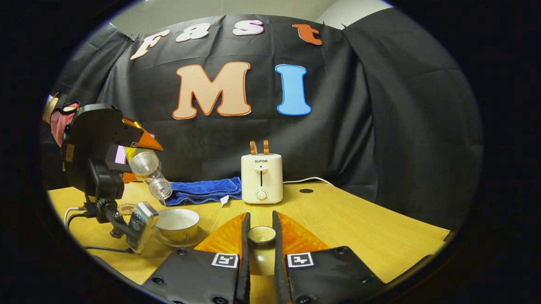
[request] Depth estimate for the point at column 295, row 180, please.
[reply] about 82.3 centimeters
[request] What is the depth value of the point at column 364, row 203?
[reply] about 41.8 centimeters
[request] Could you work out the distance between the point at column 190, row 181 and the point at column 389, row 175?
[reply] about 111.3 centimeters
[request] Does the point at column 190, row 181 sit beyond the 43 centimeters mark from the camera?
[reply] yes
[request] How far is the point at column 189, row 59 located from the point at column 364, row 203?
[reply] about 118.8 centimeters
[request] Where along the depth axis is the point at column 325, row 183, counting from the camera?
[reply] about 80.0 centimeters
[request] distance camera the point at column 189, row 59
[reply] about 63.8 centimeters
